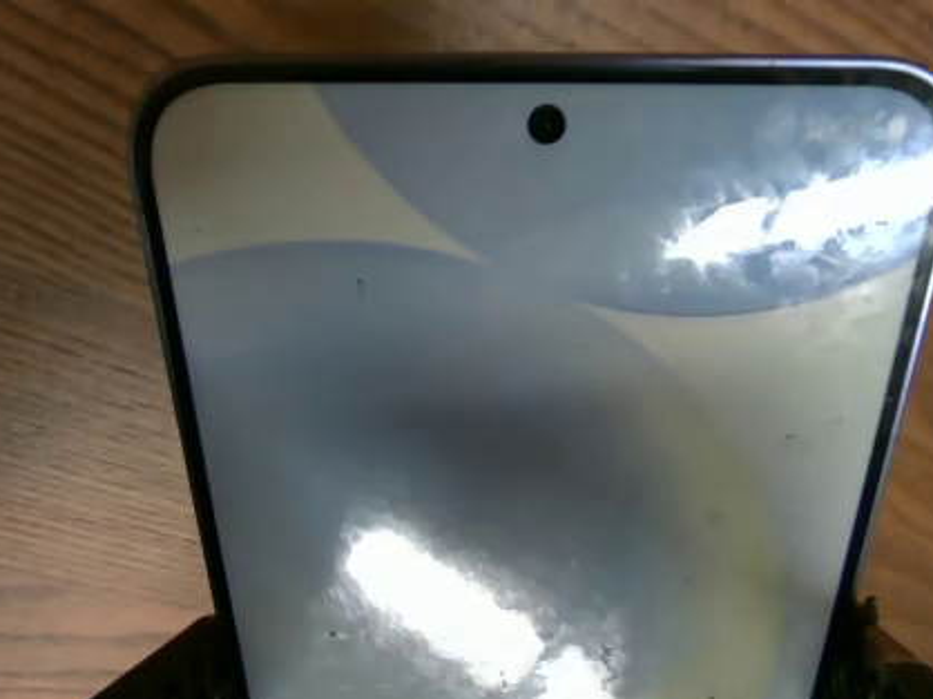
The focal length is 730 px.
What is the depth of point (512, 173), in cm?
6.5
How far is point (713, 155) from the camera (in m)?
0.064
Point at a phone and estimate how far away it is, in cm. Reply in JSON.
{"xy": [547, 275], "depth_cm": 6.8}
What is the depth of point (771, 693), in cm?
8.8
